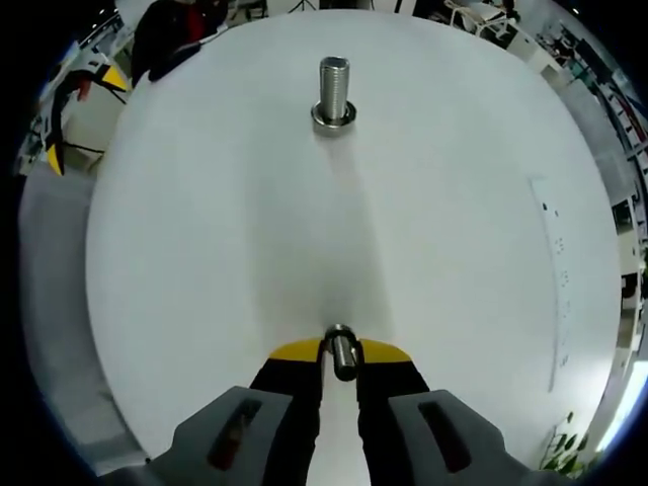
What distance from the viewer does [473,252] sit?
0.484 ft

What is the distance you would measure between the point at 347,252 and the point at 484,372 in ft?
0.54

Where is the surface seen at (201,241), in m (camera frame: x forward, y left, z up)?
(0.144, 0.100, 0.005)

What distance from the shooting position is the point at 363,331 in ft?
0.45

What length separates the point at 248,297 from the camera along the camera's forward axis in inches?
5.46

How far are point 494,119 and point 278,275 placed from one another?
305 mm

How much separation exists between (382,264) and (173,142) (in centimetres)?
23.6

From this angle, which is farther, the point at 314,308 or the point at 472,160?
the point at 472,160

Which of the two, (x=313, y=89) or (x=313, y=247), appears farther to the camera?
(x=313, y=89)

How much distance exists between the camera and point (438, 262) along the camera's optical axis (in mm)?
145

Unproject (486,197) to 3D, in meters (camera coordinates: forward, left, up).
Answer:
(0.156, -0.142, 0.046)

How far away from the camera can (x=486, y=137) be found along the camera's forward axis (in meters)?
0.17

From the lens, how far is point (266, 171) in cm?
15.4

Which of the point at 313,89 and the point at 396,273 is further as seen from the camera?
the point at 313,89

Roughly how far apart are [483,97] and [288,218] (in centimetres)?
30.5

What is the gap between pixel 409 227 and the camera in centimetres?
14.9

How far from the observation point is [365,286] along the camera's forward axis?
0.465 feet

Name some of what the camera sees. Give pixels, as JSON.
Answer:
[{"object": "small bolt", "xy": [340, 352]}]
